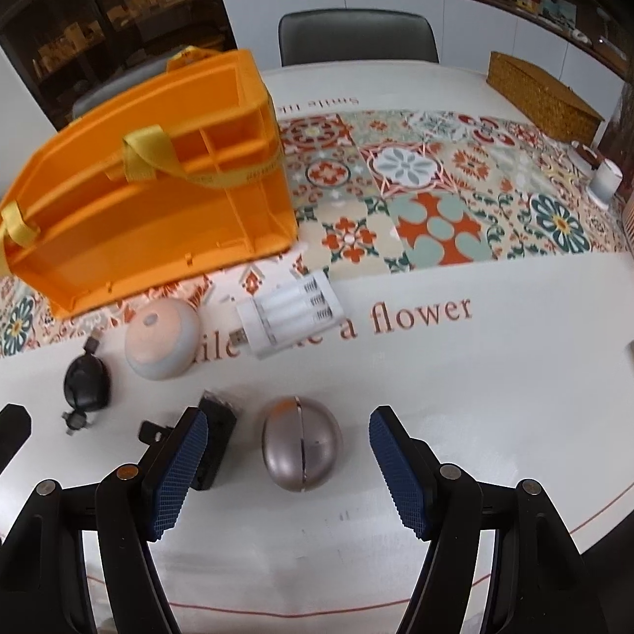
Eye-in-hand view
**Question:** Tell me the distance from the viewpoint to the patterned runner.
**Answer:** 27.0 cm

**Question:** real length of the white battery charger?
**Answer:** 9.0 cm

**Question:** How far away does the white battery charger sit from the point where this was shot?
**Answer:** 23.6 cm

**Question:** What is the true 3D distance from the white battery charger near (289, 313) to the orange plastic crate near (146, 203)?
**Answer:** 14.0 cm

